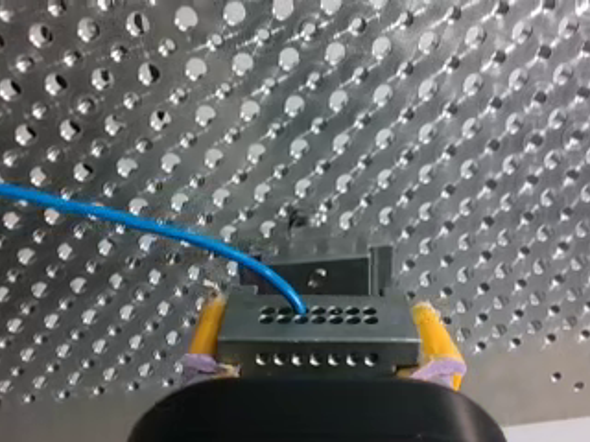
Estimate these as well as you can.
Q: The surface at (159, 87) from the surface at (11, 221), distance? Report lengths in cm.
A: That's roughly 10.1 cm.
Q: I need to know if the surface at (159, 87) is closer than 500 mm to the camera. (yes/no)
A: Yes
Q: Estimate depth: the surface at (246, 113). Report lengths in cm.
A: The camera is 25.1 cm from the surface at (246, 113).
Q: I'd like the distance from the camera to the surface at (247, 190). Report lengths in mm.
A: About 268 mm from the camera.
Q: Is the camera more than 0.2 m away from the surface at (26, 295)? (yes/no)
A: Yes
